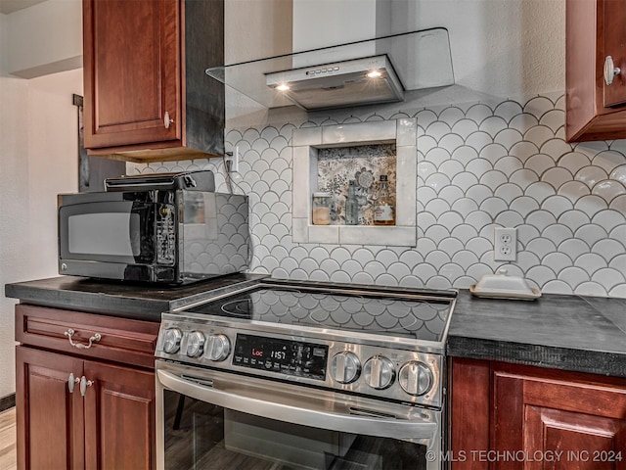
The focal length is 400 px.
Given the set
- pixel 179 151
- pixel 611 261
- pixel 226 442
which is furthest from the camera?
pixel 179 151

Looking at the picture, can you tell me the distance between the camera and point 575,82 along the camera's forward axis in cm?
121

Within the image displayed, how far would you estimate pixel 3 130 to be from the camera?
2.59m

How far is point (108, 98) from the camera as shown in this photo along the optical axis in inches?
68.4

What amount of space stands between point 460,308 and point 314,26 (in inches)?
40.3

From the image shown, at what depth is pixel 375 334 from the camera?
3.21ft

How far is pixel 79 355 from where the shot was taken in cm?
140

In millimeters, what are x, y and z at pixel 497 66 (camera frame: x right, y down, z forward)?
(669, -612, 1442)

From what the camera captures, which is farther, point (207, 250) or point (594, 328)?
point (207, 250)

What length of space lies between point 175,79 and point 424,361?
55.0 inches

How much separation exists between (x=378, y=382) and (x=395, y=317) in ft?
0.98

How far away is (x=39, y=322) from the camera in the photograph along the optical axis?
1477 millimetres

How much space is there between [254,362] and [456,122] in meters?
1.11

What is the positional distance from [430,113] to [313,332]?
982mm

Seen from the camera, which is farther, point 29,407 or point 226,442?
point 29,407

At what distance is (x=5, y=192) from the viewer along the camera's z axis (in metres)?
2.62

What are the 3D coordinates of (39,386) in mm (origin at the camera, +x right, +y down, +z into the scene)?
(-1024, 566, 1488)

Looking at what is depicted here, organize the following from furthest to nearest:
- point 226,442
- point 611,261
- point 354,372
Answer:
point 611,261, point 226,442, point 354,372

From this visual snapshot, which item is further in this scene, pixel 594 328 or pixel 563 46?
pixel 563 46

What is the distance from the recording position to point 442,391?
0.88m

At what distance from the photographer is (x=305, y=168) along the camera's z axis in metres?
1.71

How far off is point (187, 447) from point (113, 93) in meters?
1.44

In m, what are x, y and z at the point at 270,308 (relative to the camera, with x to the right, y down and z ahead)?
(-0.14, 0.24, 1.29)
